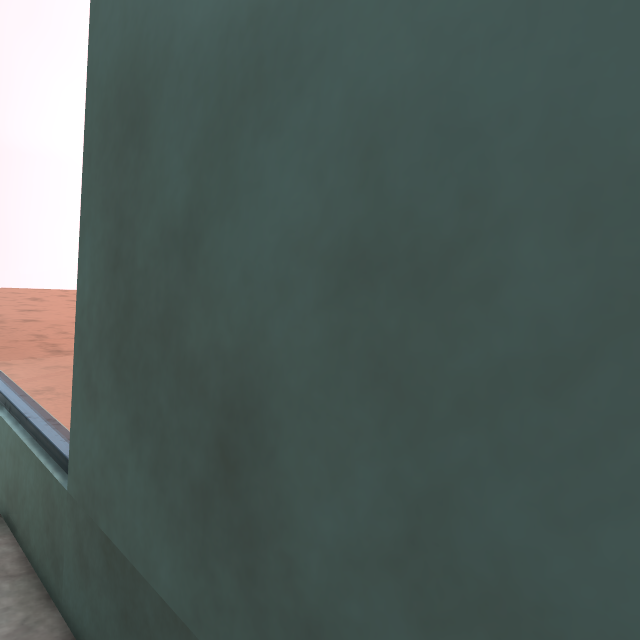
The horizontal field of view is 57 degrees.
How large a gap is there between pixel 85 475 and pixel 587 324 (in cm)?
81.4

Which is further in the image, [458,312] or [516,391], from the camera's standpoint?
[458,312]

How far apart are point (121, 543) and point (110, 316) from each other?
311 mm

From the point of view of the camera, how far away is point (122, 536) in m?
0.800

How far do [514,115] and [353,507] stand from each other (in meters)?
0.299

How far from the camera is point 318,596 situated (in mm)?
487

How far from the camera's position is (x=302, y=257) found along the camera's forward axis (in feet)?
1.650

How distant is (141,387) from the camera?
753 millimetres

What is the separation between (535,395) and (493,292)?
0.066 meters

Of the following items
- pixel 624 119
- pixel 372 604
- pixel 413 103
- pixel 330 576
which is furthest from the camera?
pixel 330 576

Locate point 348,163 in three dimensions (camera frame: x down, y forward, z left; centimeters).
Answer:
(-12.2, 45.9, -2.2)

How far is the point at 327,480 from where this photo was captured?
1.570ft

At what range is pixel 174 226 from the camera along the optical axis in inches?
26.89

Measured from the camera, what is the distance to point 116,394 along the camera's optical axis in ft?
2.676

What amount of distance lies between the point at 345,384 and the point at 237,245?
0.199 metres

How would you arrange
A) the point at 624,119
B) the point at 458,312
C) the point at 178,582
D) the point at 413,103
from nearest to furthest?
the point at 624,119 < the point at 458,312 < the point at 413,103 < the point at 178,582

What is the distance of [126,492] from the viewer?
0.790 metres

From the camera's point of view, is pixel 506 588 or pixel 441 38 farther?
pixel 441 38

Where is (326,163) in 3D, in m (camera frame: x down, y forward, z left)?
(-0.127, 0.479, -0.005)

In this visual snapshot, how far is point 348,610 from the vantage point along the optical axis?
460mm

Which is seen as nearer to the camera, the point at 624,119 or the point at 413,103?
the point at 624,119

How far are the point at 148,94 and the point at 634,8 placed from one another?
0.588 meters

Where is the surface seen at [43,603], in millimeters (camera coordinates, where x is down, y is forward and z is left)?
(493, 1028, 481)
